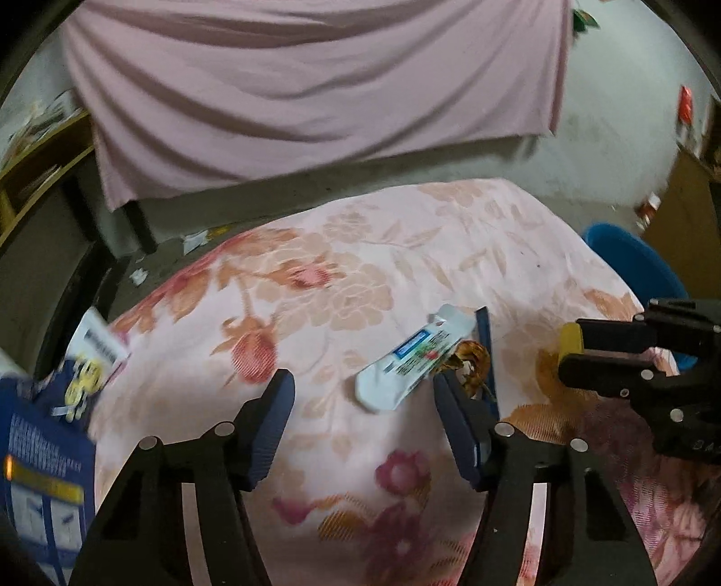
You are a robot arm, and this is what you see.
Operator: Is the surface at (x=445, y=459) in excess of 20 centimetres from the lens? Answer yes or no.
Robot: no
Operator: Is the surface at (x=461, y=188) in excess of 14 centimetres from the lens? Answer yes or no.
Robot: yes
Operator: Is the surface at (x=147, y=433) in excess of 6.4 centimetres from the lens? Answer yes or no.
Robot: yes
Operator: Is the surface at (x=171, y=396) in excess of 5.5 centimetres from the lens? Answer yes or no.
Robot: yes
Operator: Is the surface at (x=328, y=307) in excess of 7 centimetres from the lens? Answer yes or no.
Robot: yes
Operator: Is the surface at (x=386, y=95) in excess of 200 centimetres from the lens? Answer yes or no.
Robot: no
